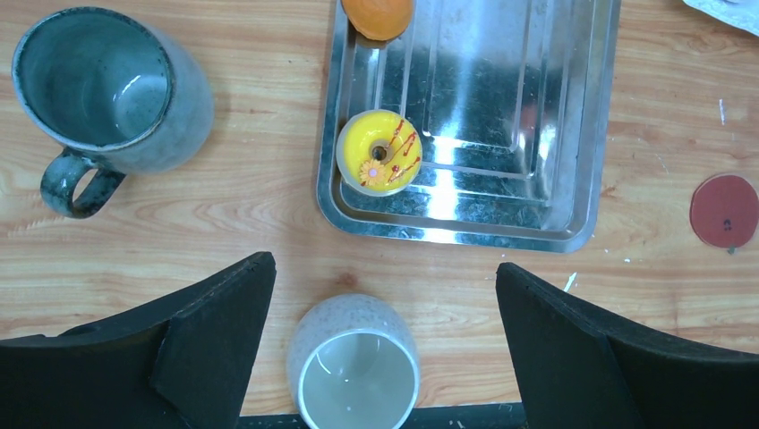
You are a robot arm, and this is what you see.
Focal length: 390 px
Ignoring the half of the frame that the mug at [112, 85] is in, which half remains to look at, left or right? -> right
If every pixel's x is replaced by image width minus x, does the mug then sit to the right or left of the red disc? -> right
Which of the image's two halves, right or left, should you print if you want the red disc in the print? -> right
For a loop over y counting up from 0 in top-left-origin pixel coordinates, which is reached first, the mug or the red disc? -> the mug
